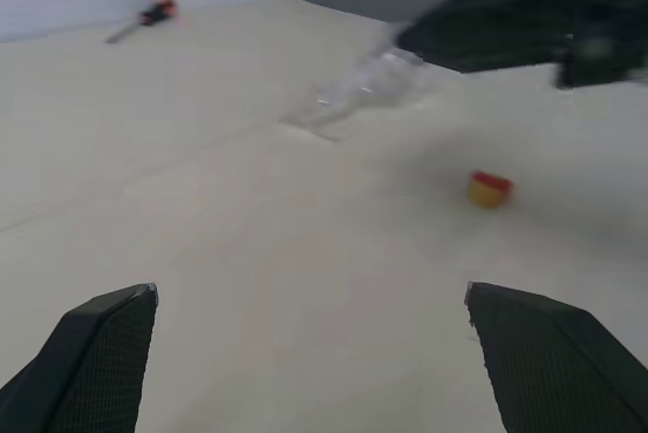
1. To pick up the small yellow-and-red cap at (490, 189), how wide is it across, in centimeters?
2.7 cm
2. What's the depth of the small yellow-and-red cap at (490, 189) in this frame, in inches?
12.2 in
